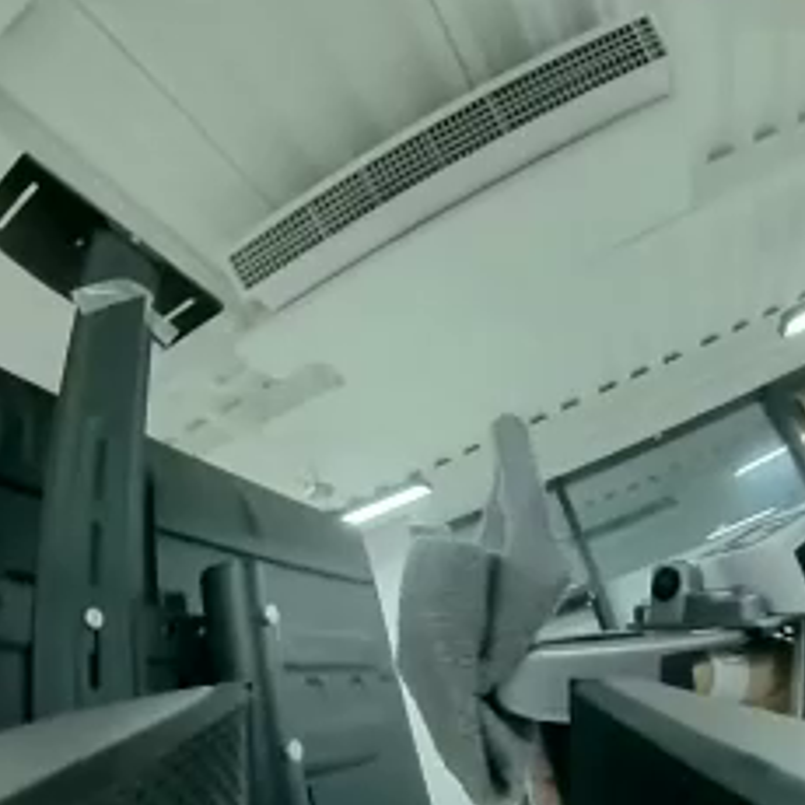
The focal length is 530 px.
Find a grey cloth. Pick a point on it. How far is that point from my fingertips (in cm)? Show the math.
Where the fingertips would meet: pixel (449, 674), depth ≈ 11.0 cm
Grey cloth: pixel (481, 596), depth ≈ 16.6 cm
Ahead = object depth − fingertip depth = 16.6 − 11.0 = 5.6 cm
Right of the fingertips ≈ 1.4 cm
Down from the fingertips ≈ 0.0 cm
Total distance = √(ahead² + right² + down²) = √(5.6² + 1.4² + 0.0²) = 5.8 cm
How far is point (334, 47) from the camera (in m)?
1.269
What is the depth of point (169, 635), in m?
0.330
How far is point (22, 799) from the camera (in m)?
0.039
